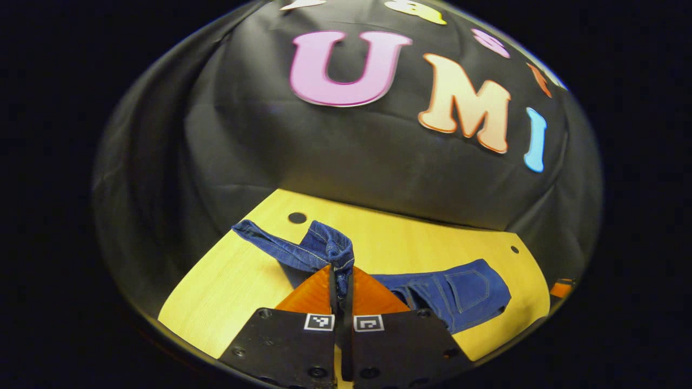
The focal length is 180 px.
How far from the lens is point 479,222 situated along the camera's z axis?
1.651 feet

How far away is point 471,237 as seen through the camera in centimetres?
47.9

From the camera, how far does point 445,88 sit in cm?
28.6

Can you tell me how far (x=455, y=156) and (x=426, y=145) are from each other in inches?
3.82

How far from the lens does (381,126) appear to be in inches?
14.87

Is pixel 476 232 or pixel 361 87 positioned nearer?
pixel 361 87

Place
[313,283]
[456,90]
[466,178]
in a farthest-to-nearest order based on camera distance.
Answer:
1. [466,178]
2. [456,90]
3. [313,283]

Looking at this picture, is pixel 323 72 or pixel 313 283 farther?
pixel 323 72

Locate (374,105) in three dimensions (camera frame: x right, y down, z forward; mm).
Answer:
(68, -243, 347)

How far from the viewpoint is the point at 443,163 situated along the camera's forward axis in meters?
0.409

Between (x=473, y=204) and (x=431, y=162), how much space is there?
0.811 feet

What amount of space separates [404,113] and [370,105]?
8.4 centimetres

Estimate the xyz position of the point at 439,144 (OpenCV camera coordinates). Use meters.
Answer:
(0.244, -0.154, 0.382)

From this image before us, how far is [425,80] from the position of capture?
0.287m

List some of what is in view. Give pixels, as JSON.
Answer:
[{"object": "jeans", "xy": [453, 294]}, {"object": "hemmed cuffs", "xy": [330, 246]}, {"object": "table", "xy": [226, 281]}]

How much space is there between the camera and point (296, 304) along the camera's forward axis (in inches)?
2.95

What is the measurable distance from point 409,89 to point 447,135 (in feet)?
0.544

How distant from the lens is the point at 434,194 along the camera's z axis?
1.525 feet
